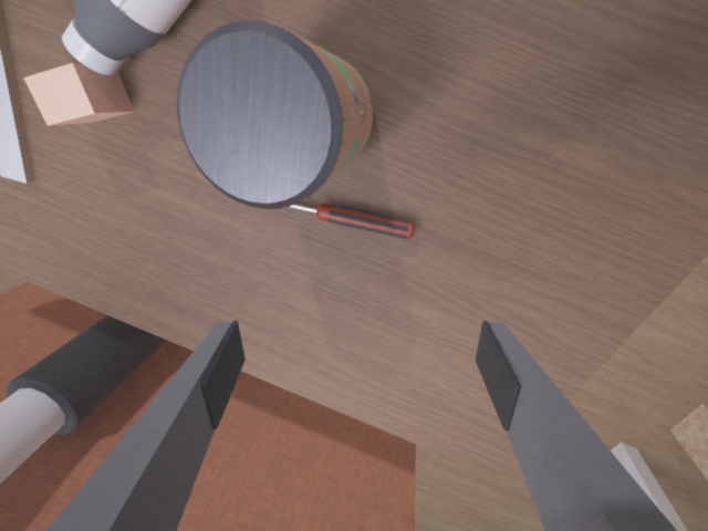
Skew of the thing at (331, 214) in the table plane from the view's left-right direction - 10°
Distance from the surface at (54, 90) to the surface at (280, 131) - 19.6 cm
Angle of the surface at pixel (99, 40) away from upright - 50°
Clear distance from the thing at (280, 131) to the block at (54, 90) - 10.8 cm
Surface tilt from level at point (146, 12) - 57°
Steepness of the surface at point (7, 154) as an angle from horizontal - 0°
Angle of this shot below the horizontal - 63°
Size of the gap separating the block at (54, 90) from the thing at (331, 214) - 11.0 cm
